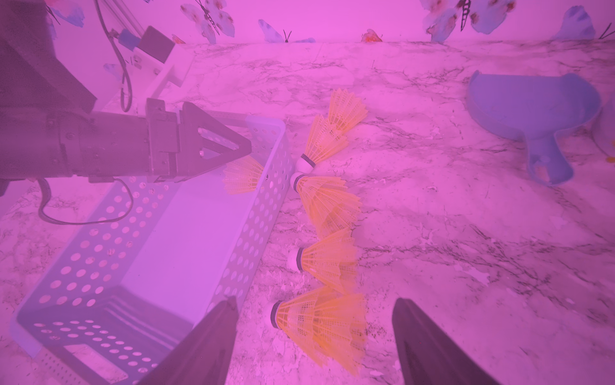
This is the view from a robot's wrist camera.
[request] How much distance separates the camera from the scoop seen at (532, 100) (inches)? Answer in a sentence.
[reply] The distance from the camera to the scoop seen at (532, 100) is 12.1 inches.
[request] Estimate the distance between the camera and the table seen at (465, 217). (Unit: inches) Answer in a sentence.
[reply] From the viewpoint of this photo, the table seen at (465, 217) is 10.1 inches away.
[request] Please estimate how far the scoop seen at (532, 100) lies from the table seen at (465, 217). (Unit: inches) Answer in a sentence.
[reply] distance from the scoop seen at (532, 100) to the table seen at (465, 217) is roughly 8.1 inches
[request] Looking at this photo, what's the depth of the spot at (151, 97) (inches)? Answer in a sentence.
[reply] The spot at (151, 97) has a depth from the camera of 8.2 inches.
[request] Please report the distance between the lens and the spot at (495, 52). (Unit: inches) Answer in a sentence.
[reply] From where the picture was taken, the spot at (495, 52) is about 14.4 inches away.
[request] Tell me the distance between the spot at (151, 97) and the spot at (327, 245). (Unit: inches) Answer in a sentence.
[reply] The straight-line distance between the spot at (151, 97) and the spot at (327, 245) is 8.8 inches.
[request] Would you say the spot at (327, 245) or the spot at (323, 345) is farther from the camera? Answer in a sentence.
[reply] Of the spot at (327, 245) and the spot at (323, 345), the one farther from the camera is the spot at (327, 245).
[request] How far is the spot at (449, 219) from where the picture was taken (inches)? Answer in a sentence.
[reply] The depth of the spot at (449, 219) is 10.2 inches.
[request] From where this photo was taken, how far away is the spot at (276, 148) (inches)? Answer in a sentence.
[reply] The camera sees the spot at (276, 148) at a depth of 9.8 inches.
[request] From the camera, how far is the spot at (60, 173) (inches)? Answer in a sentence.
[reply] Judging by eye, the spot at (60, 173) is 6.7 inches from the camera.
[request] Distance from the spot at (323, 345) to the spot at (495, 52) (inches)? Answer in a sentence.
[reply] The real-world distance between the spot at (495, 52) and the spot at (323, 345) is approximately 19.5 inches.
